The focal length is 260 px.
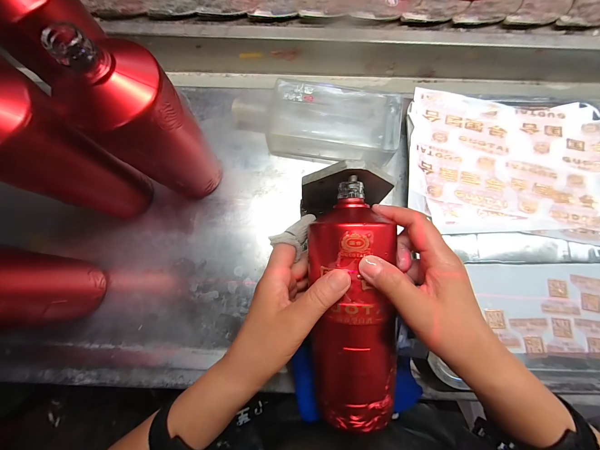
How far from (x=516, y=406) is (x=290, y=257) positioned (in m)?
0.200

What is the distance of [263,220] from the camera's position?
1.182 feet

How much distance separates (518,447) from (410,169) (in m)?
0.290

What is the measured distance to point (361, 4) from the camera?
1.314 ft

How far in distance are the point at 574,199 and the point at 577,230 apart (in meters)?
0.044

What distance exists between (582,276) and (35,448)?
1.117 metres

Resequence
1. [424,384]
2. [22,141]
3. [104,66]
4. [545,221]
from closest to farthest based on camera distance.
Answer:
[104,66] < [22,141] < [424,384] < [545,221]

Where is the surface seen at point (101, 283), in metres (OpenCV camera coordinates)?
(-0.250, 0.073, 0.329)

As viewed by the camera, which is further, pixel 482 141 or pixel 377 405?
pixel 482 141

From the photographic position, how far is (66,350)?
322 mm

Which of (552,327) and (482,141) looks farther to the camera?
(482,141)

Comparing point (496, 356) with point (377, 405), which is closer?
point (496, 356)

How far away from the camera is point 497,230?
13.84 inches

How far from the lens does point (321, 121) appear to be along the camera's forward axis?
34.1 centimetres

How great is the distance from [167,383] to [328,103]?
402 millimetres

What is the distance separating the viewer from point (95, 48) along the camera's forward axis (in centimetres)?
17.8

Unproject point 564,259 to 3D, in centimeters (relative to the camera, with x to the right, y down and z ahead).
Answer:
(35.0, 4.6, 34.6)

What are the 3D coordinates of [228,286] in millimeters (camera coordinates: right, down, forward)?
(-93, 79, 338)

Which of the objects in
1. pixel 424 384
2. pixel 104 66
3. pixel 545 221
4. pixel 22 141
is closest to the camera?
pixel 104 66

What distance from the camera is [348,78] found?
450 mm

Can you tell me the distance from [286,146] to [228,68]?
0.220 m

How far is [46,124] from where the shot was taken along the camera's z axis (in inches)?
8.43

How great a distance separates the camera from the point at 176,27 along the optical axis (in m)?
0.395
